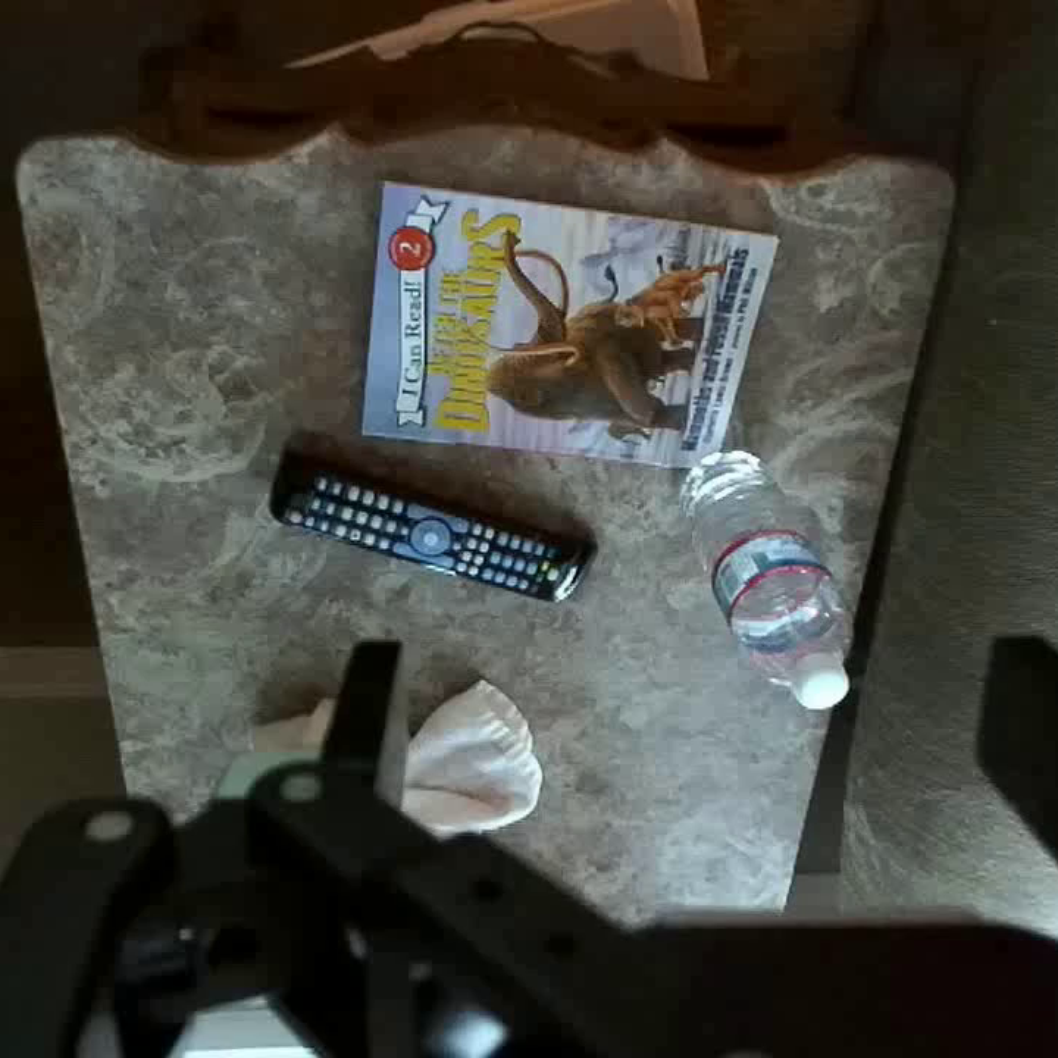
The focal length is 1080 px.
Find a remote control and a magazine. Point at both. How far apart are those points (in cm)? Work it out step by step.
Remote control: at (344, 504), depth ~ 67.3 cm
Magazine: at (566, 313), depth ~ 64.1 cm
Offset across the image ~ 17.7 cm
Depth offset = 67.3 - 64.1 = 3.2 cm
Total distance = sqrt(offset across the image**2 + depth offset**2) = sqrt(17.7**2 + 3.2**2) = 18.0 cm
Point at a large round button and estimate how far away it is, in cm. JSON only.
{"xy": [428, 531], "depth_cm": 67.9}
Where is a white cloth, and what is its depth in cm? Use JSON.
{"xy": [473, 773], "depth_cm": 78.8}
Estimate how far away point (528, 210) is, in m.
0.607
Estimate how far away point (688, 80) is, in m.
0.734
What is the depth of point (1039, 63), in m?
0.556
